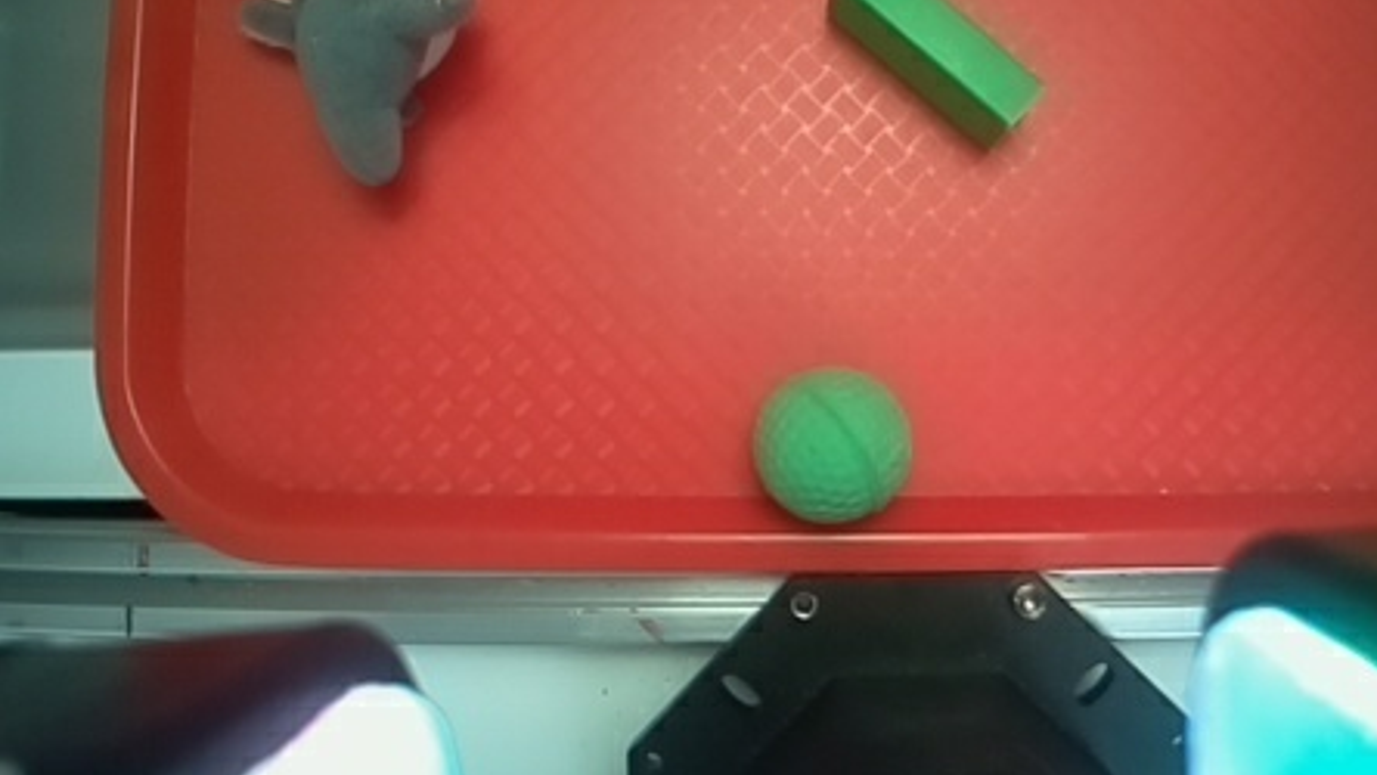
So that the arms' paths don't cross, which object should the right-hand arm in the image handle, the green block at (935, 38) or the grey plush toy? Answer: the green block
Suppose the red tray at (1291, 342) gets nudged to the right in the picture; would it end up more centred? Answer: no
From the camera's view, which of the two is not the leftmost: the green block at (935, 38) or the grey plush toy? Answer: the green block
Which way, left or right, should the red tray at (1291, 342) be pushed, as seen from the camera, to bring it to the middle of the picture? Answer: left
